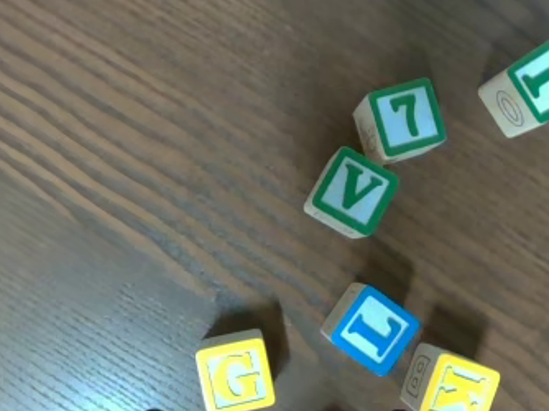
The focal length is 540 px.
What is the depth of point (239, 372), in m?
0.230
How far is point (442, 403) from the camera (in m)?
0.235
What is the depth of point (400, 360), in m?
0.264
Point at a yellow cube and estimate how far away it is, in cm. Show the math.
Pixel: (230, 355)
Endpoints: (201, 381), (268, 366)
Apparent size = √((268 - 201)² + (381 - 366)²) = 69 px
Real size ≈ 3.0 cm
Distance = focal length · real size / apparent size = 540 · 3.0 / 69 = 23.5 cm
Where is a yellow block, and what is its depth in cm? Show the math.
Pixel: (465, 382)
Endpoints: (430, 383), (491, 404)
Apparent size = √((491 - 430)² + (404 - 383)²) = 65 px
Real size ≈ 2.9 cm
Distance = focal length · real size / apparent size = 540 · 2.9 / 65 = 24.1 cm
